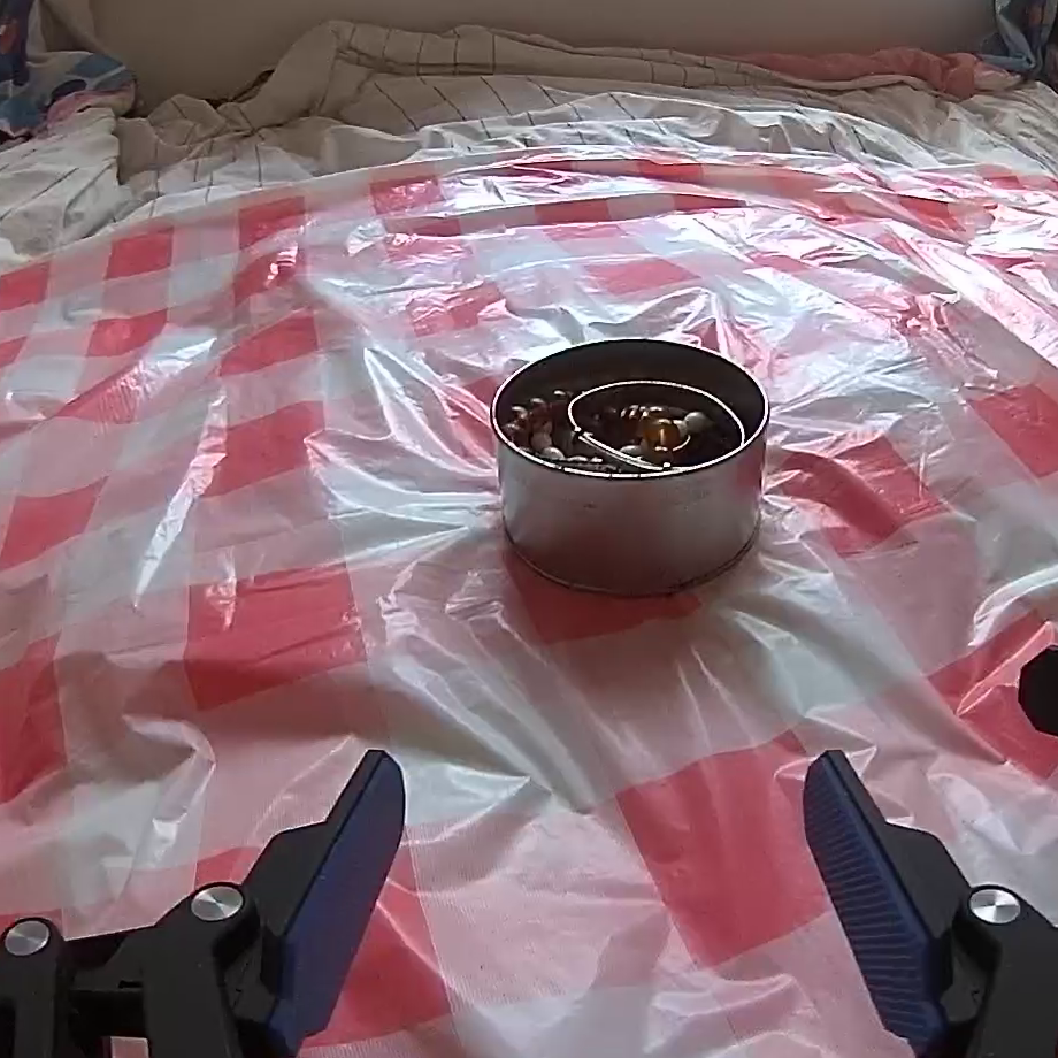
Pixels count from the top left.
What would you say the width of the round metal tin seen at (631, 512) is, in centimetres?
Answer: 8.8 centimetres
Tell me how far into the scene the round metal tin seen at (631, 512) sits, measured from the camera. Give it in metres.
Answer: 0.216 metres
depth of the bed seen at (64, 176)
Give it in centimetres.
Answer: 47.8 centimetres
